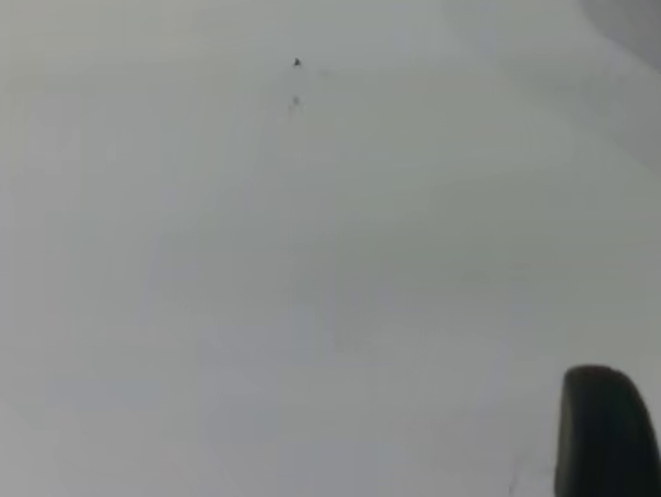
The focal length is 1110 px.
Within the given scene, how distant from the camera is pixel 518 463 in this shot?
10.3 cm

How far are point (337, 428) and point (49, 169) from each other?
0.178 m

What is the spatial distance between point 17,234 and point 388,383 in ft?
0.577

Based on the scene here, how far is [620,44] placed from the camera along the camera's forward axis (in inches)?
19.65

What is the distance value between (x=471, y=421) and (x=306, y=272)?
0.094 m

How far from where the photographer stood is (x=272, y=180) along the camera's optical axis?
1.610 ft

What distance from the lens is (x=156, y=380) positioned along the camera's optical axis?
460mm

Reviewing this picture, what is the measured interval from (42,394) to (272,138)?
0.145 meters

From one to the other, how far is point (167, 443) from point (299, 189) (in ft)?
0.396

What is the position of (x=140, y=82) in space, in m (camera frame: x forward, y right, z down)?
(0.520, -0.088, -0.077)

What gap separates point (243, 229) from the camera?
1.584 ft

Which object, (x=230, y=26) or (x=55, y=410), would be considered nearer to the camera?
(x=55, y=410)

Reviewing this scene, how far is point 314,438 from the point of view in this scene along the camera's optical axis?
17.39 inches

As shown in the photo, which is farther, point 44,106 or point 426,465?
point 44,106

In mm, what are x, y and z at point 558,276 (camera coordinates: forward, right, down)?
(457, 95, 12)

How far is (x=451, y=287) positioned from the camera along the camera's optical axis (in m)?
0.461

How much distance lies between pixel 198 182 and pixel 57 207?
62 millimetres

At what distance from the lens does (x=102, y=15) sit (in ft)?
1.764

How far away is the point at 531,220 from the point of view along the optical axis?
1.538 ft

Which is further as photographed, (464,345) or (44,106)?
(44,106)

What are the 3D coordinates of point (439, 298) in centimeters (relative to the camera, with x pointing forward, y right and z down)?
(46.0, 4.5, 2.1)
